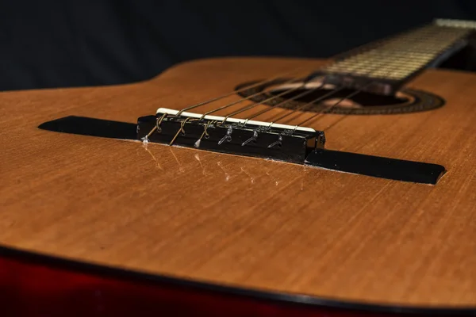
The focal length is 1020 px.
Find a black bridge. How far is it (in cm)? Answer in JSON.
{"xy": [251, 143], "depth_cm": 47.1}
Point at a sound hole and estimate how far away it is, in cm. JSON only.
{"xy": [338, 98], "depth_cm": 65.1}
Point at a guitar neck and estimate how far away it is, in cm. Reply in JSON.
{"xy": [399, 56], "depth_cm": 70.1}
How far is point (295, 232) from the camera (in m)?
0.395
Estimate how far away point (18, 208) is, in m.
0.406
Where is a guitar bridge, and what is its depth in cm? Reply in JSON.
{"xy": [231, 135], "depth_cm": 47.5}
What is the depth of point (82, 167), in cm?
44.8
